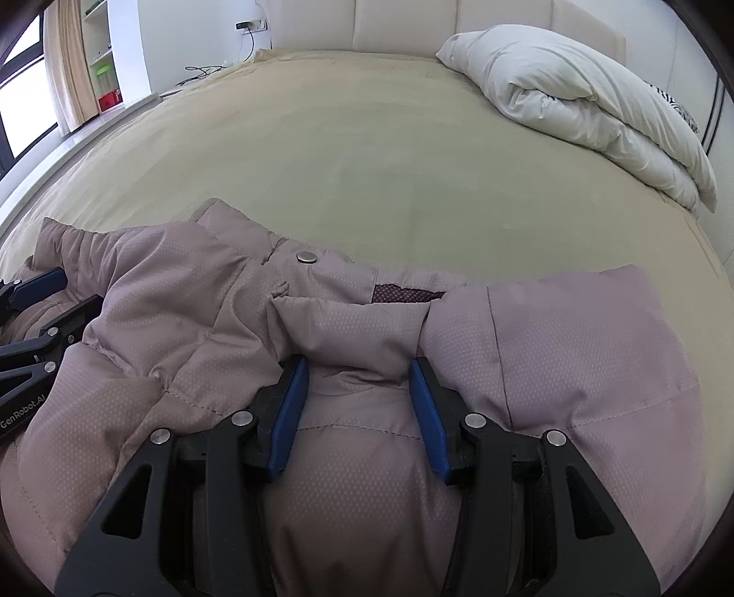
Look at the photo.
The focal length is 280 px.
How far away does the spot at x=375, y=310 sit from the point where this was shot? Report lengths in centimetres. about 13.2 cm
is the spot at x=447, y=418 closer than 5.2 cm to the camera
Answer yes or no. no
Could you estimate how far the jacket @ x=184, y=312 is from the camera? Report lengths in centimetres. about 11.8 cm
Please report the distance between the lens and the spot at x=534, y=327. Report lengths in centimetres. about 11.8 cm
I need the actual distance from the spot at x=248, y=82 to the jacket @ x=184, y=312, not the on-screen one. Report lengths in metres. about 0.810 m
